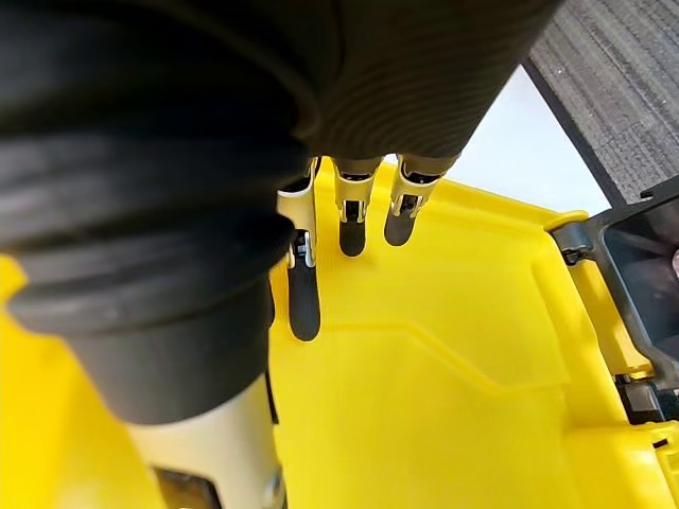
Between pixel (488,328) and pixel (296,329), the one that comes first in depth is pixel (296,329).
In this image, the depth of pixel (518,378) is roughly 22 centimetres.
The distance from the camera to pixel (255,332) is 6 centimetres.
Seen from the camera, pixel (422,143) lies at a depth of 8 centimetres.
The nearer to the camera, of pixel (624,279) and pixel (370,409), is pixel (370,409).
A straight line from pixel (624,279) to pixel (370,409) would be 21 centimetres long.
